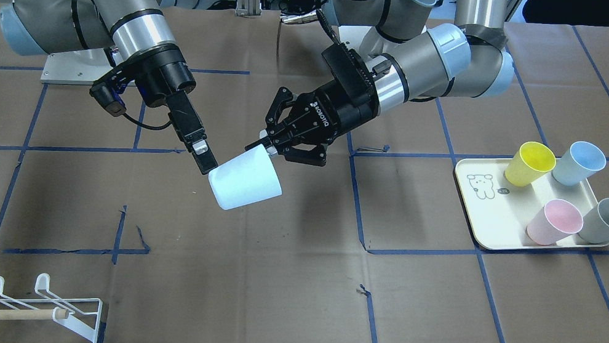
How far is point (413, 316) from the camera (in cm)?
80.5
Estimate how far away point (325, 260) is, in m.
0.85
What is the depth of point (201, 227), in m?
0.87
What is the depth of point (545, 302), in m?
0.83
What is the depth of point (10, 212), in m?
0.87
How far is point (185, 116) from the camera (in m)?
0.52
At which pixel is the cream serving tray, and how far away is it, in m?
(501, 212), 0.923 m
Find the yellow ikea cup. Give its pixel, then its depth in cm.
(532, 160), 94.4 cm
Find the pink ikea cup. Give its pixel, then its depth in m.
(558, 219), 0.877 m
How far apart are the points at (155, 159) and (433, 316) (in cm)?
65.7
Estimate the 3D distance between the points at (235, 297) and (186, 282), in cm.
10.1
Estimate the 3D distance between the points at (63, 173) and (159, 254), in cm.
29.0
